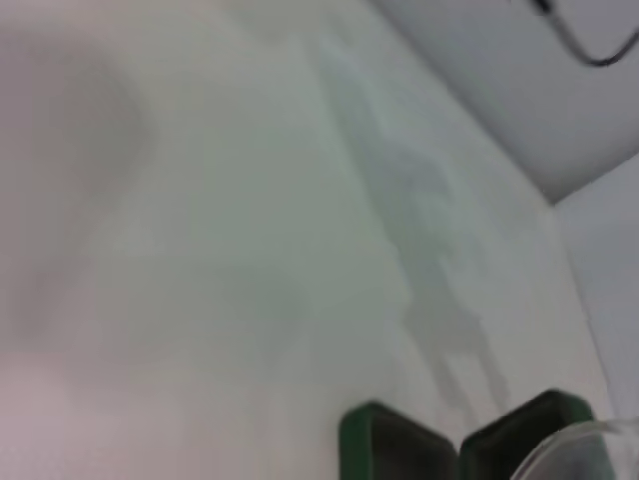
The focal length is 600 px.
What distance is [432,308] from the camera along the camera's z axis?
1.066 feet

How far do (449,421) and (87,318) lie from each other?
17.5cm

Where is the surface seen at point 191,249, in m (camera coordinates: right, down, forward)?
(-0.047, 0.003, 0.212)

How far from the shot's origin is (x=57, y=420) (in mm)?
145

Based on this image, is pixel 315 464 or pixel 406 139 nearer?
pixel 315 464

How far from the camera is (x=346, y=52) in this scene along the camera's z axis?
1.473ft

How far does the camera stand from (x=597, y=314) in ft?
1.649

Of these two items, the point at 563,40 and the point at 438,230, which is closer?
the point at 438,230

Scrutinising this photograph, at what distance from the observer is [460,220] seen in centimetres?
42.6

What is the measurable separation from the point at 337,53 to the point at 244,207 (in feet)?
0.741

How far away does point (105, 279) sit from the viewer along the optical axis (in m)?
0.178

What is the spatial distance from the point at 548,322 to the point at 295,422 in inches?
11.41

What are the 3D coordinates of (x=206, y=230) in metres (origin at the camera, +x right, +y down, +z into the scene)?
(-0.044, -0.004, 0.223)

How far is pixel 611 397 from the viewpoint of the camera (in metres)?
0.448

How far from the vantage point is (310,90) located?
364mm

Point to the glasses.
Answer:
[584, 451]

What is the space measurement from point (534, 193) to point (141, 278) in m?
0.515

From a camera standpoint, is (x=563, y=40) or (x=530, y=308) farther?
(x=563, y=40)

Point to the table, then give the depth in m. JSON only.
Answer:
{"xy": [201, 251], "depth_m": 0.215}
